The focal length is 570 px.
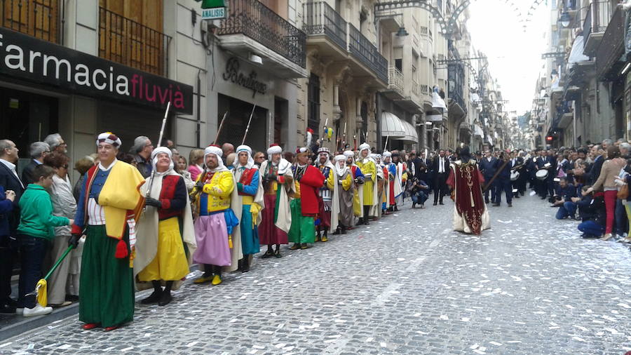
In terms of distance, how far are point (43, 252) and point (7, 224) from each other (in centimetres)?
49

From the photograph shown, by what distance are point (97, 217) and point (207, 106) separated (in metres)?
9.22

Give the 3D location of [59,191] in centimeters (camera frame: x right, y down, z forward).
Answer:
(-277, 16, 616)

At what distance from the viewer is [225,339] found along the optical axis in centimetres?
480

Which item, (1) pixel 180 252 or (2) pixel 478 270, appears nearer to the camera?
(1) pixel 180 252

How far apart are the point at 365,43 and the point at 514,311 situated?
19.2m

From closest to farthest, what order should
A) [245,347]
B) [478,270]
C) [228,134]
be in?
[245,347]
[478,270]
[228,134]

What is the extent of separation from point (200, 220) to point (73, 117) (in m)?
4.39

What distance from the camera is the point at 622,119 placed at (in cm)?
2050

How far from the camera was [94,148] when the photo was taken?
10656mm

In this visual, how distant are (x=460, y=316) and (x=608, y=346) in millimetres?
1282

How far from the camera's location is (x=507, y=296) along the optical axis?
6168mm

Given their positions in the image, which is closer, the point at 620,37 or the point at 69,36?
the point at 69,36

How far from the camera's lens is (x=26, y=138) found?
31.1 ft

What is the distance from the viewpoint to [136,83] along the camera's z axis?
10.8 metres

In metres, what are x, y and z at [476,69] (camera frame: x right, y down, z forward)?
(22.53, -15.16, 79.75)

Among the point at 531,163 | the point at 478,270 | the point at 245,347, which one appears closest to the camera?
the point at 245,347

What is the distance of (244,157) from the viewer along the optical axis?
324 inches

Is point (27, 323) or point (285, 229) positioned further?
point (285, 229)

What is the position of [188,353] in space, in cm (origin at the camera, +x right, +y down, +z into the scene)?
(-99, 138, 445)

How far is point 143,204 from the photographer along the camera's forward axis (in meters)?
5.61

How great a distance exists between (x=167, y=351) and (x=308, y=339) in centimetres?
114

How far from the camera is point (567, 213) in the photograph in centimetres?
1427
